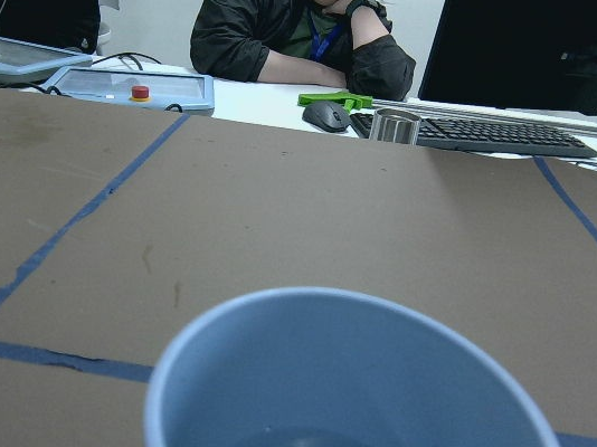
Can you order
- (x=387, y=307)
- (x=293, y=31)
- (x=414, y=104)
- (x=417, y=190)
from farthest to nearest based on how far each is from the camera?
1. (x=293, y=31)
2. (x=414, y=104)
3. (x=417, y=190)
4. (x=387, y=307)

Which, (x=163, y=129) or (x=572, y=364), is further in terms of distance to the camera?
(x=163, y=129)

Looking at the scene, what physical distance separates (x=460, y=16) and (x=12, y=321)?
54.9 cm

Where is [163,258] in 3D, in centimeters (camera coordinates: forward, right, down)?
(33.0, -8.7, 2.3)

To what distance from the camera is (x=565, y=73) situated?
672 millimetres

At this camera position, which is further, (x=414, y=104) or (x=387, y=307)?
(x=414, y=104)

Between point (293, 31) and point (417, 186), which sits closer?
point (417, 186)

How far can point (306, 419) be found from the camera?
0.200 metres

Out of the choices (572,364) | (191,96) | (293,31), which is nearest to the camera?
(572,364)

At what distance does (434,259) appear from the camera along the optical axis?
371 mm

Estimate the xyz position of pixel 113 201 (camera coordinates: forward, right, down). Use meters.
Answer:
(0.390, -0.141, -0.017)

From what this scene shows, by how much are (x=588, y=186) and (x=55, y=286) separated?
511mm

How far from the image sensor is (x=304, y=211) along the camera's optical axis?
413mm

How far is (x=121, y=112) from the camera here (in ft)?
1.906

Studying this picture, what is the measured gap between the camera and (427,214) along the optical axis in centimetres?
43.9

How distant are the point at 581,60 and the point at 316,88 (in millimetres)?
638

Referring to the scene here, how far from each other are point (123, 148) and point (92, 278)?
0.715 ft

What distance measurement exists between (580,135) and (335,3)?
0.614 meters

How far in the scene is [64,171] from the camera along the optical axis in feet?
1.400

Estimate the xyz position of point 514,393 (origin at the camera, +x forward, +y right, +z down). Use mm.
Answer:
(161, 66, 52)

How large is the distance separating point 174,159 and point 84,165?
80mm

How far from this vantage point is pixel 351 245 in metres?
0.375

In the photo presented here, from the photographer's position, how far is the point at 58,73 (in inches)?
37.61
